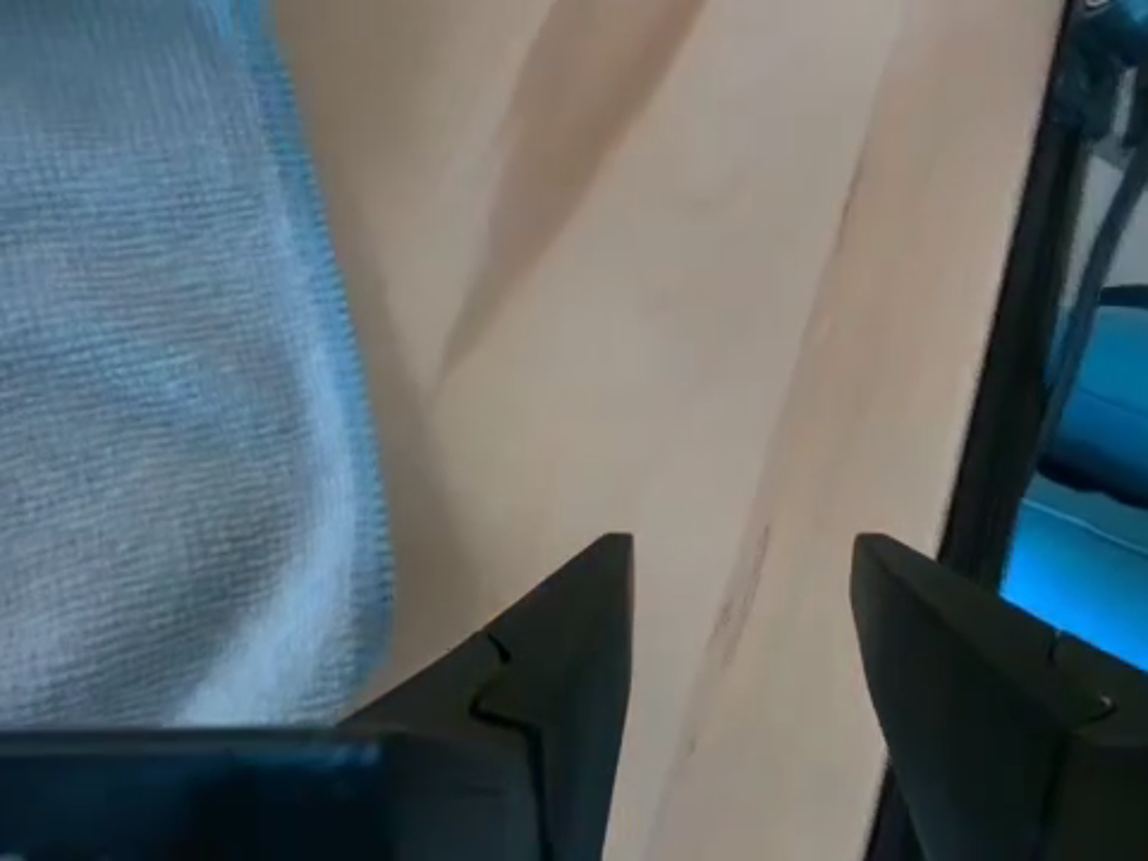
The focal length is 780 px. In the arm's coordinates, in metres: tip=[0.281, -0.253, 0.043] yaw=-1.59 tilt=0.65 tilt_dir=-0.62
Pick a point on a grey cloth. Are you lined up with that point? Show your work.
Grey cloth: pixel (156, 563)
Where the gripper would land if lowered vertically: (628, 573)
Offset right in the image: about -0.083 m
Offset up in the image: about 0.001 m
Image right, in the arm's axes = (cos(yaw), sin(yaw)) = (cos(-1.59), sin(-1.59)) = (-0.019, -1.000)
Image up, in the arm's axes = (-sin(yaw), cos(yaw)) = (1.000, -0.019)
Move = offset right * image right + offset up * image up = -0.083 * (-0.019, -1.000) + 0.001 * (1.000, -0.019) = (0.003, 0.083) m
New position = tip + move = (0.281, -0.253) + (0.003, 0.083) = (0.284, -0.170) m
Length of the move = sqrt(0.003^2 + 0.083^2) = 0.083 m
Lined up (within 0.02 m)? 0.083 >= 0.02, so no
